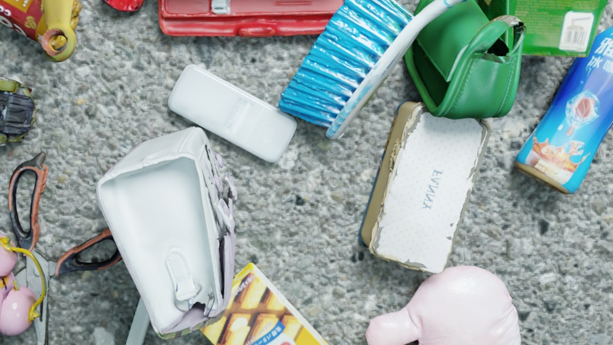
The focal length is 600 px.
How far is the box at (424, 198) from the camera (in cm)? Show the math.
Edges: (444, 117), (397, 263)
Actual span ≈ 15.9 cm
Span in pixels = √((444 - 397)² + (263 - 117)²) = 153 px
Depth = focal length × actual span / span in pixels = 600 × 15.9 / 153 = 62.4 cm
